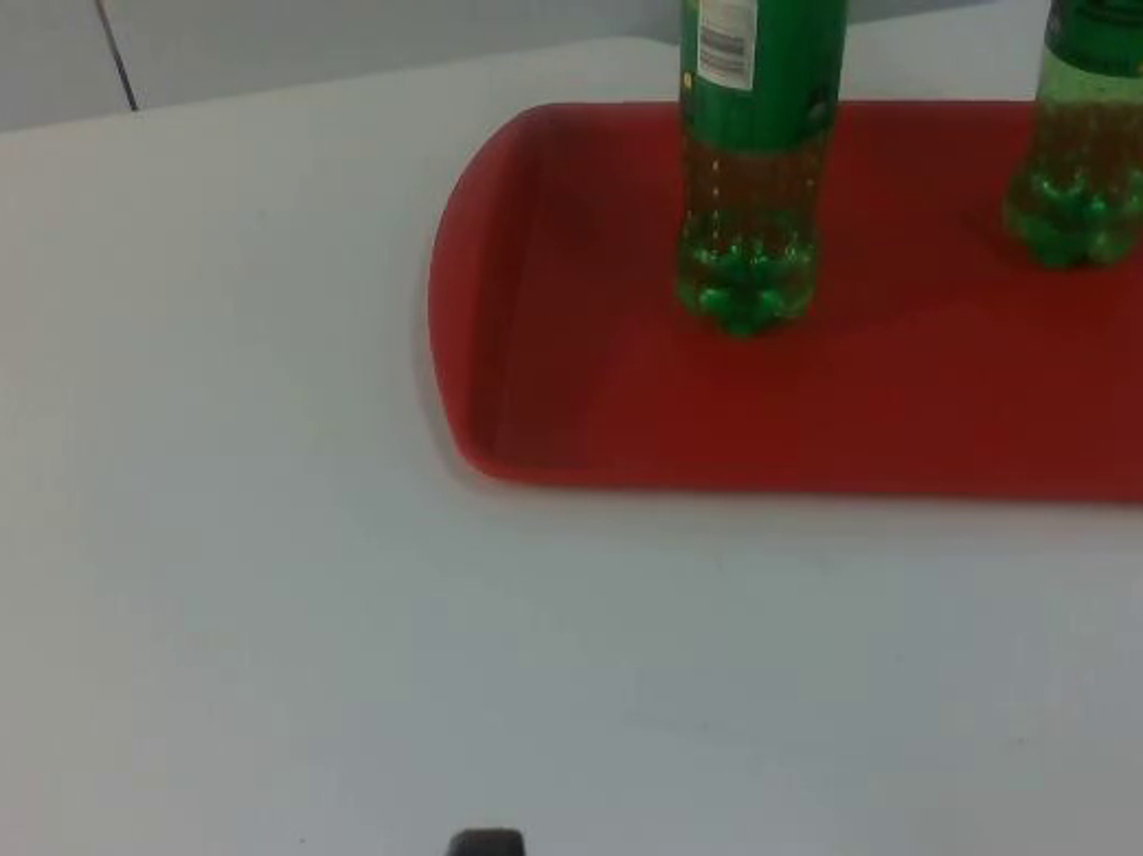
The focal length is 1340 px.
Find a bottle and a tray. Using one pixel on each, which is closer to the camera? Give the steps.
Bottle: pixel (760, 60), depth: about 47.7 cm
Tray: pixel (951, 367), depth: about 55.9 cm
Depths: 47.7 < 55.9
Answer: bottle
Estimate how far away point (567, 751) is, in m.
0.454
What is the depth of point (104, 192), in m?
0.671
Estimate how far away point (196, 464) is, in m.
0.547
